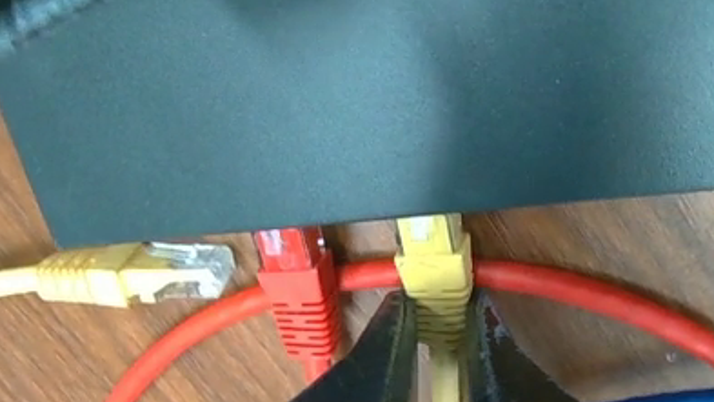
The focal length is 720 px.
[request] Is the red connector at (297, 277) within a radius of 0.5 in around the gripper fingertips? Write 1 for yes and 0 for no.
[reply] 0
